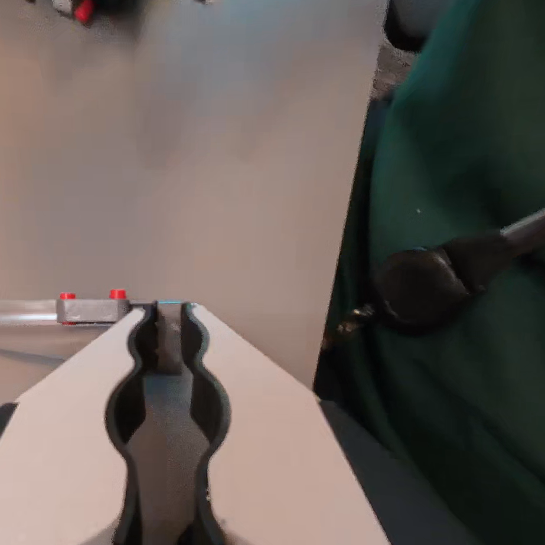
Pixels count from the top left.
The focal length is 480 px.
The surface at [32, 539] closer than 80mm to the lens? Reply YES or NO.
YES.

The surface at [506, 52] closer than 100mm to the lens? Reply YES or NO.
NO.

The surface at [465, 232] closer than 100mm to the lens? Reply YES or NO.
NO.

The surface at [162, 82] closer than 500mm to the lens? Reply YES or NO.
YES.

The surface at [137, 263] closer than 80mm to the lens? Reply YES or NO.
NO.

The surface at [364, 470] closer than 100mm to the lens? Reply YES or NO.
YES.

